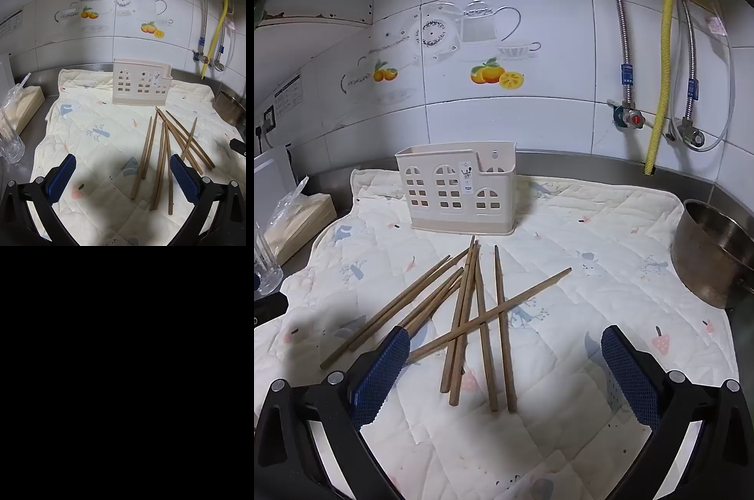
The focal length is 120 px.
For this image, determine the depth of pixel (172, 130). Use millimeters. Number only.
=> 295
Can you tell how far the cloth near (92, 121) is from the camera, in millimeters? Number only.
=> 311
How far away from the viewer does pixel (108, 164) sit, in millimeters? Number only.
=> 221
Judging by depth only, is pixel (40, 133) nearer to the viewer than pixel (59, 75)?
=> yes
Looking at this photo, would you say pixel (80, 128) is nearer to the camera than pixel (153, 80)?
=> yes
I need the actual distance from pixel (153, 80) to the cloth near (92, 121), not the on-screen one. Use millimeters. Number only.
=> 219
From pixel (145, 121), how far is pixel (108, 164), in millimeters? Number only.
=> 166
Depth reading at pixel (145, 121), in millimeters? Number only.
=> 329
